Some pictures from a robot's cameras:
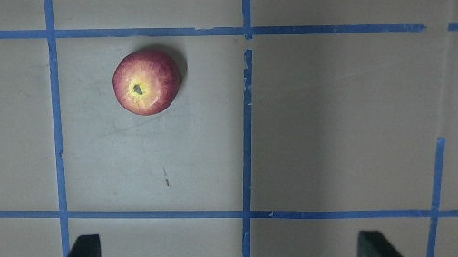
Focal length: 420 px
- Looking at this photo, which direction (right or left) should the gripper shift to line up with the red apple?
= left
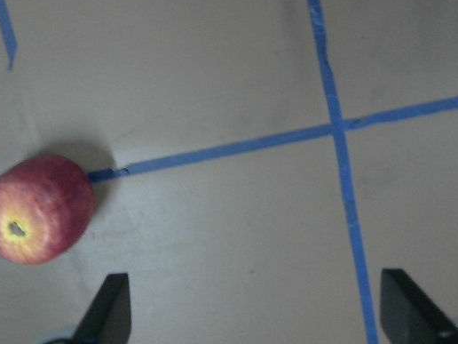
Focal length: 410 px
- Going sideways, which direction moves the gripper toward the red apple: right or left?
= left
